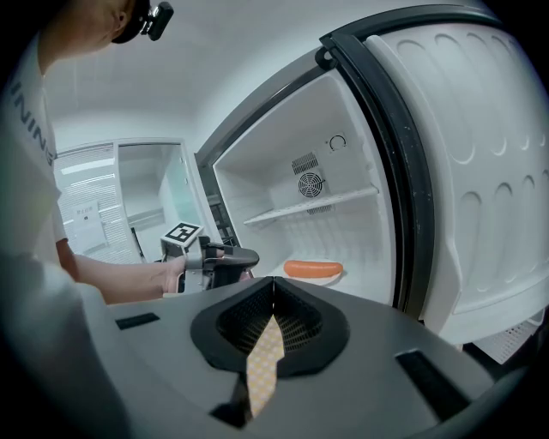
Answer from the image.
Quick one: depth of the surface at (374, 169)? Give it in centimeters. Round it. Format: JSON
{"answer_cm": 14}
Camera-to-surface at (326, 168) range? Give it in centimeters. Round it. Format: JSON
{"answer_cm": 35}
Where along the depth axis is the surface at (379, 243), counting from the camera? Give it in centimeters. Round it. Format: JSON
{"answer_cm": 31}
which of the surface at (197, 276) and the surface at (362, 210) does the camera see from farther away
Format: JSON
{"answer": "surface at (362, 210)"}
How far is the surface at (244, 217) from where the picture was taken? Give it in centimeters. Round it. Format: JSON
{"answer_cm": 39}
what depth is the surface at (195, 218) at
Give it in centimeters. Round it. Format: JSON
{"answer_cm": 165}
